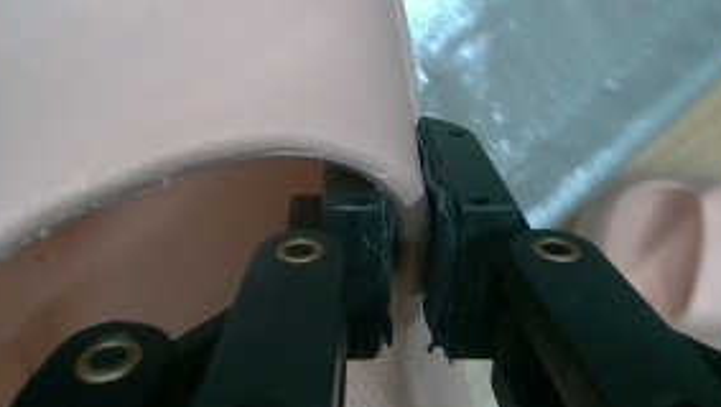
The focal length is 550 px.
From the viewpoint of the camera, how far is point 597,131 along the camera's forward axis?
0.555 ft

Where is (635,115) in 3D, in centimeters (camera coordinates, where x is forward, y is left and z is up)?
(16.9, -8.4, 2.7)

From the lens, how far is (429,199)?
0.320 ft

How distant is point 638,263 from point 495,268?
28.8 centimetres

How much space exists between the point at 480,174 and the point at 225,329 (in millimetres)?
51

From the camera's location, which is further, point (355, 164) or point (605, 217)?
point (605, 217)

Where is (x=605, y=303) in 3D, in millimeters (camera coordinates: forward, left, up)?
(68, -30, -12)

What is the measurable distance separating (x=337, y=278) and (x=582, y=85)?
0.438ft

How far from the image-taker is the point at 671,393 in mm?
55

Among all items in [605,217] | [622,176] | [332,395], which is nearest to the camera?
[332,395]

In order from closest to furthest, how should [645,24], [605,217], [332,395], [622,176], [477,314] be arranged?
[332,395]
[477,314]
[645,24]
[605,217]
[622,176]

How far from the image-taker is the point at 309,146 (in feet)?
0.296

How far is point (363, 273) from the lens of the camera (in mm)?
89

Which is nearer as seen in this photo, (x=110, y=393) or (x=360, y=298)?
(x=110, y=393)

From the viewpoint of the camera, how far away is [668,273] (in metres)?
0.327

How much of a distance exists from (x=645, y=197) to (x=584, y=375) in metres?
0.313

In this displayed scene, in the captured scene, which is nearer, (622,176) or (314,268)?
(314,268)

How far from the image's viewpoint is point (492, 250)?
8.6 cm

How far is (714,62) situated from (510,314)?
5.54 inches

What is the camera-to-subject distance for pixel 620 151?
166mm

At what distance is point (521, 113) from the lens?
173mm

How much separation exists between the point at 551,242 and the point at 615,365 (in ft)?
0.083

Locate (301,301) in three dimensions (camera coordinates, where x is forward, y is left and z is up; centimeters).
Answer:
(6.9, 0.7, -1.2)
